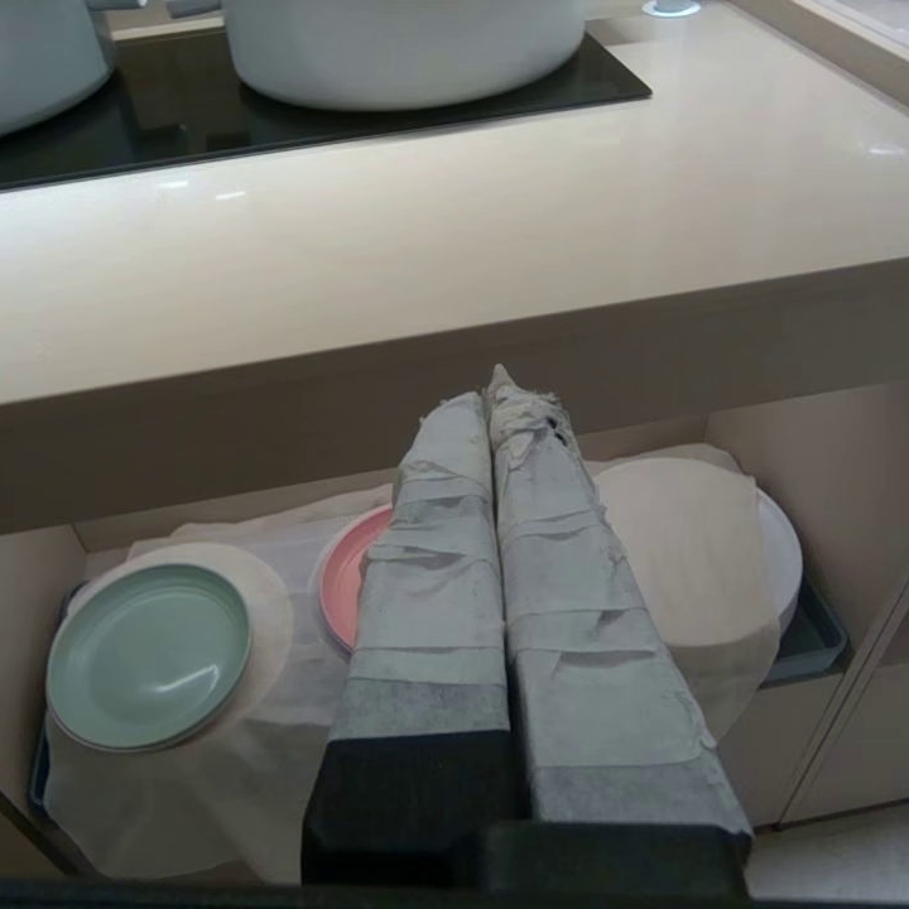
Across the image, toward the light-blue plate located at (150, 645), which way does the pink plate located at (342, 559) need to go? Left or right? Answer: left
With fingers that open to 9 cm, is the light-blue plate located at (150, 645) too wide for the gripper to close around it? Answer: yep
